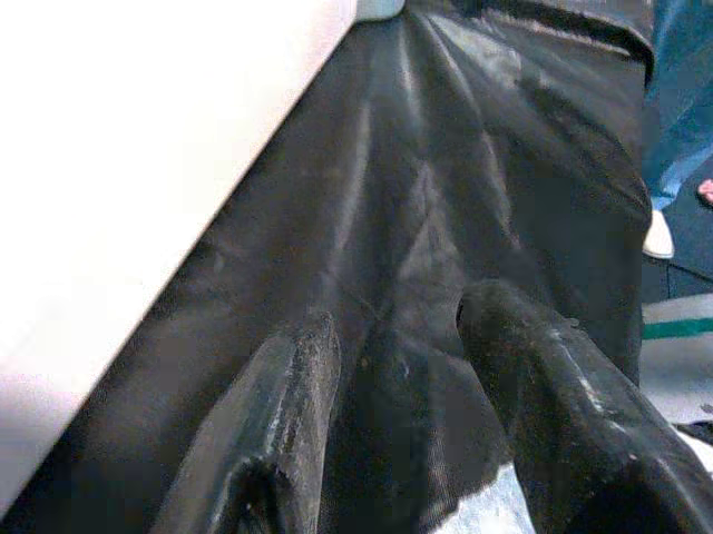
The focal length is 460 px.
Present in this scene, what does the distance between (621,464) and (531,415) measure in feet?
0.054

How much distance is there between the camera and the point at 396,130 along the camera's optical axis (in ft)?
0.658

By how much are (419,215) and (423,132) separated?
4.8cm

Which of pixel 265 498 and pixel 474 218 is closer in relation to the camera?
pixel 265 498

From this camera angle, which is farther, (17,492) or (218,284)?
(218,284)

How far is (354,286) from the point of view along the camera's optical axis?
0.156 metres

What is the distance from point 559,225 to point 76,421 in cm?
17.6

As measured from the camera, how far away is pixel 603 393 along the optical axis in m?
0.062

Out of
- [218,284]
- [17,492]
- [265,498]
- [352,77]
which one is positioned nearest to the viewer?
[265,498]

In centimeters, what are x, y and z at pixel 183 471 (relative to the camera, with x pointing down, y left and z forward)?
(2.8, 2.4, 6.2)

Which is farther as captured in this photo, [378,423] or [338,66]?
[338,66]

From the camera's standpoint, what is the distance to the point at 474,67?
23.4 cm

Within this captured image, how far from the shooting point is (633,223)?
18.8 cm

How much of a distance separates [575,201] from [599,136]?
50 millimetres

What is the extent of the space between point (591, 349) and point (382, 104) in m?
0.166

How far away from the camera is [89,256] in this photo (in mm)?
107

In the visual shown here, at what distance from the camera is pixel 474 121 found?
0.211 meters

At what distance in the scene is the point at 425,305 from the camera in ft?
0.507

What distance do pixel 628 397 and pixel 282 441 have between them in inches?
1.89

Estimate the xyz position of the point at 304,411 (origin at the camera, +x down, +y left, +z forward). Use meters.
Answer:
(0.022, 0.008, 0.068)

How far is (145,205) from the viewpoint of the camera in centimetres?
12.3

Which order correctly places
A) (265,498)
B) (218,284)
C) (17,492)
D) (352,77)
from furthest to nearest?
(352,77)
(218,284)
(17,492)
(265,498)

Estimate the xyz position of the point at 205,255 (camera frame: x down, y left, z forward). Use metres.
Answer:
(-0.004, 0.052, 0.152)
